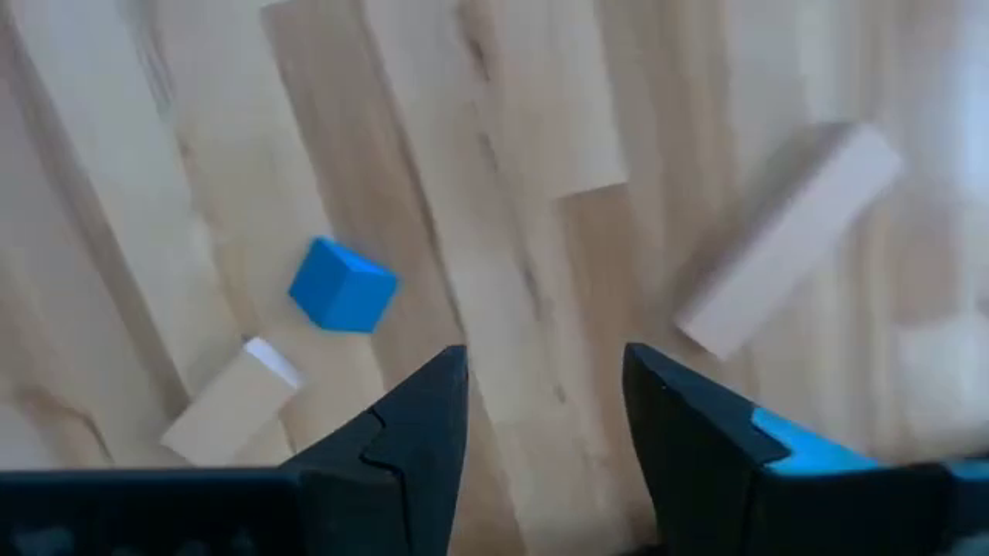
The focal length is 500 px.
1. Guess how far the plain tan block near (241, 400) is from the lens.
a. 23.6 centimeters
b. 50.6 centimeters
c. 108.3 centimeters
a.
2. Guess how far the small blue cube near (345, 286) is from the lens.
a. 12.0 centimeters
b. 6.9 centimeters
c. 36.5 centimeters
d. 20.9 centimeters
d.
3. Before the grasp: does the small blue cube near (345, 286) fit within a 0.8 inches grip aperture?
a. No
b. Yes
a.
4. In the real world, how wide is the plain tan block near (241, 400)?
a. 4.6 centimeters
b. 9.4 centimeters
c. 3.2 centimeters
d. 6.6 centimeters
c.
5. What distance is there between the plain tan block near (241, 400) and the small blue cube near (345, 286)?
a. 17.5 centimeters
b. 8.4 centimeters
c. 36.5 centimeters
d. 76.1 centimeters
b.
